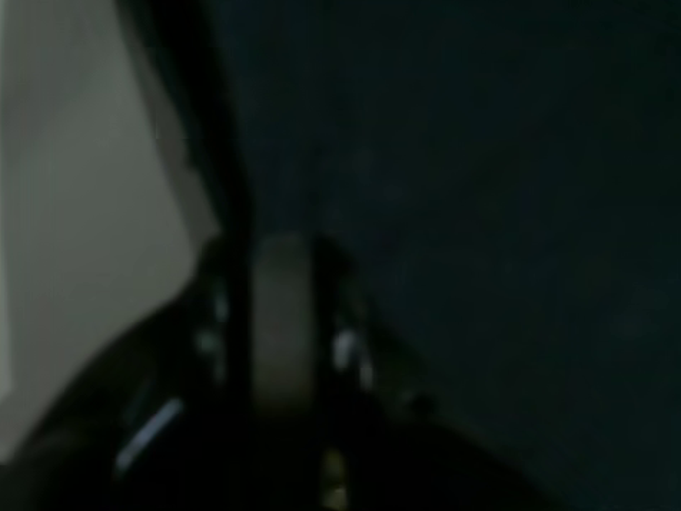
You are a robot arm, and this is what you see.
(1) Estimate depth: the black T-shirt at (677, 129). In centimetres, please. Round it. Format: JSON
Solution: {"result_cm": 18}
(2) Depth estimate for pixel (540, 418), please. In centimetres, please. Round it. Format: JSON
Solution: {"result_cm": 17}
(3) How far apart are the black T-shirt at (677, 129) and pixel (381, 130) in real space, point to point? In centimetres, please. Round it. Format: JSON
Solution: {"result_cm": 7}
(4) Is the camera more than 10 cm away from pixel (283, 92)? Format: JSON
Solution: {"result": true}
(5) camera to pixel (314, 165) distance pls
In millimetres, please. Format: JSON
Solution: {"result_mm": 156}
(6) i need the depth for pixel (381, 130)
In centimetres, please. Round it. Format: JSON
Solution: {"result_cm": 16}
